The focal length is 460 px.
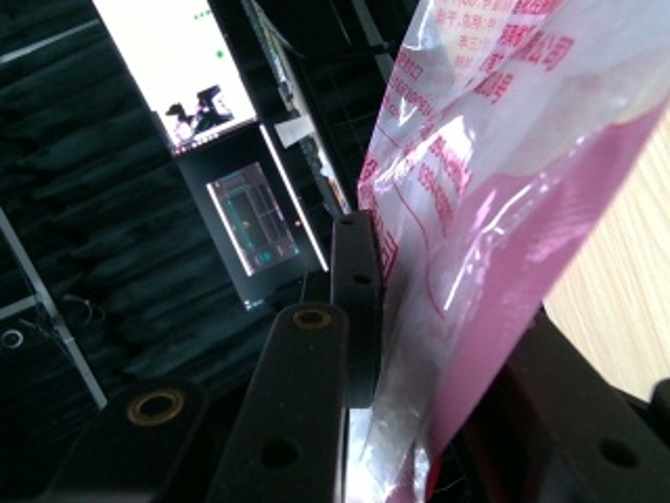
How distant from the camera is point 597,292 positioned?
1.378 ft

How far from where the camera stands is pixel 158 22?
1.731 meters

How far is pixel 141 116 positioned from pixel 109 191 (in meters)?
0.444

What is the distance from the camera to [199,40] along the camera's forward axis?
5.734 ft

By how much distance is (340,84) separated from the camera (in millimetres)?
2094

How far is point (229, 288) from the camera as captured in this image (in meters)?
2.571

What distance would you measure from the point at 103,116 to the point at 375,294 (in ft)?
9.192

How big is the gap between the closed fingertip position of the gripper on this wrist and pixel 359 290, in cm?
2.2

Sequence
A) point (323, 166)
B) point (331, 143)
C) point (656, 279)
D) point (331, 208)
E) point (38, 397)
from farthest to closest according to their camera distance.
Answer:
point (38, 397)
point (331, 208)
point (323, 166)
point (331, 143)
point (656, 279)

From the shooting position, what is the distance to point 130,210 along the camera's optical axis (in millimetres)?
2544

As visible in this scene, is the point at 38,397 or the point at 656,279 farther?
the point at 38,397

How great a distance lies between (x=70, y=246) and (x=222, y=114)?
1378 mm

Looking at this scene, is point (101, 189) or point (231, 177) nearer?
point (231, 177)

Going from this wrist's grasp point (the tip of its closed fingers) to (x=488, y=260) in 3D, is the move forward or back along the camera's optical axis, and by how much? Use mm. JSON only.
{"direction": "back", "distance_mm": 49}

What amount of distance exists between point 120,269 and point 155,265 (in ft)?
0.658

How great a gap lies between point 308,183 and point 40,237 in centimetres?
167.9

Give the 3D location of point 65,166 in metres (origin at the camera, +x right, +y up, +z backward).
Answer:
(-1.451, 0.459, -2.527)

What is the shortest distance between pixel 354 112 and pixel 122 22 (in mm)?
980

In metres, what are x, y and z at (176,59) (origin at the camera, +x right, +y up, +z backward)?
(-0.602, 0.732, -1.765)

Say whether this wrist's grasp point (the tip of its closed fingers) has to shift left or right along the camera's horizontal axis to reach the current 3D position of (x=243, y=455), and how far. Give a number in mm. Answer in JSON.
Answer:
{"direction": "left", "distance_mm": 26}

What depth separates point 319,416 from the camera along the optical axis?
56 mm

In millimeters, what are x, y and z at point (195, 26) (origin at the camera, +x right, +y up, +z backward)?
(-522, 848, -1735)

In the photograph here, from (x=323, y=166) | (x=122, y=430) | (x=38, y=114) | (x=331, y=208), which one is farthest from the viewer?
(x=38, y=114)

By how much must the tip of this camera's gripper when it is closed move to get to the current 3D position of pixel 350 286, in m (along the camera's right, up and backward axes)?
(-0.013, -0.005, 0.017)

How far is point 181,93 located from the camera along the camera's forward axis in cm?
180.0

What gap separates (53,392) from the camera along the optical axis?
8.819 feet

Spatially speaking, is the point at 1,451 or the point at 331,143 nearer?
the point at 331,143
